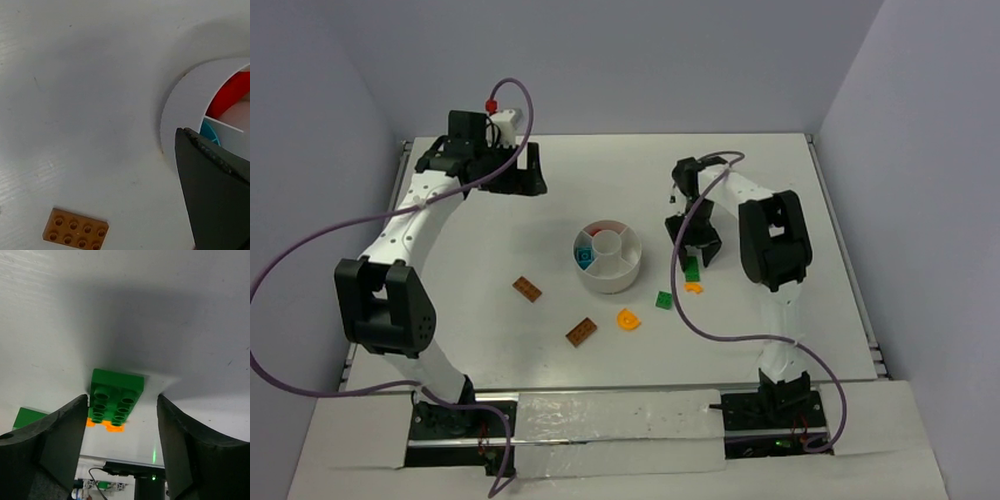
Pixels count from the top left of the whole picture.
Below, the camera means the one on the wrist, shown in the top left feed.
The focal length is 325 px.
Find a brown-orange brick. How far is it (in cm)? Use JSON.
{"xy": [74, 229], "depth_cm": 33.4}
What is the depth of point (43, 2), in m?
0.313
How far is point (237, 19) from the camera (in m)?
0.368
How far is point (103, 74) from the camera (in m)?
0.335
